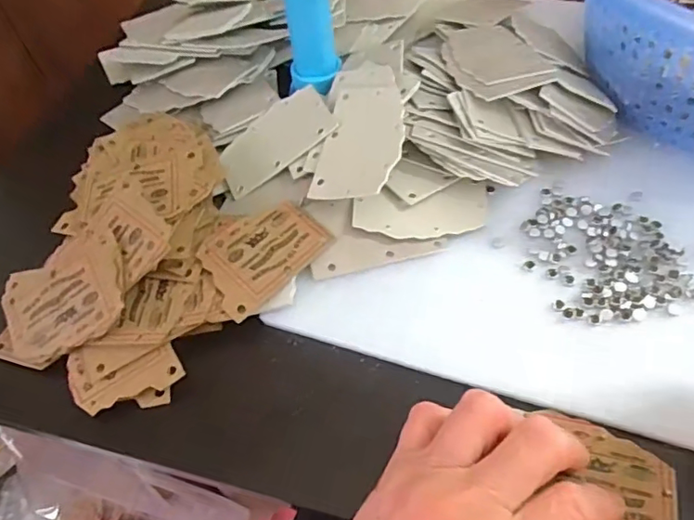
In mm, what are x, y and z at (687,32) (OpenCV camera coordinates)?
(182, -121, 292)

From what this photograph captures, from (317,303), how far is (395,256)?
5.6 cm

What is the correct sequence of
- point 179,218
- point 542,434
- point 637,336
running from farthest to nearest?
point 179,218
point 637,336
point 542,434

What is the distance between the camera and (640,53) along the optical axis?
32.9 centimetres

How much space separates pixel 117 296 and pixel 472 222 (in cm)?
21.4

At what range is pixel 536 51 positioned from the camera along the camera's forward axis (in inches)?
15.03

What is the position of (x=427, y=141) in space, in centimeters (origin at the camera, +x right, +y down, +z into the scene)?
(5.1, -7.6, 35.1)

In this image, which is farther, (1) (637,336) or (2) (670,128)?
(2) (670,128)

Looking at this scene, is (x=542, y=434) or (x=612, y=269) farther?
(x=612, y=269)

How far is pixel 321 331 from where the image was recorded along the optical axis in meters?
0.32

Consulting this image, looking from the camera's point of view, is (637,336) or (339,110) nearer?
(637,336)

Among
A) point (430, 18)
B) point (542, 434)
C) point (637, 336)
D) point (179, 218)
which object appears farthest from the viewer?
point (430, 18)

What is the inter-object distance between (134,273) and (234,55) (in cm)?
21.8

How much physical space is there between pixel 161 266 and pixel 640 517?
0.28m

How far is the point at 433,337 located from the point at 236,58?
0.28m

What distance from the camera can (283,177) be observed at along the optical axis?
36.5 cm

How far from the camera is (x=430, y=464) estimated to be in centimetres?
23.3

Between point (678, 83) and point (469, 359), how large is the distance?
0.667 feet

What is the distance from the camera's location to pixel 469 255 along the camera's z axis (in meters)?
0.33

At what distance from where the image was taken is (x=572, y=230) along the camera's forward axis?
1.095ft

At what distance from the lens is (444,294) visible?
0.32 metres

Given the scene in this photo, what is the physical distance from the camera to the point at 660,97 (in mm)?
338

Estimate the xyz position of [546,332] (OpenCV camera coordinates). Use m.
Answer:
(0.109, 0.040, 0.299)
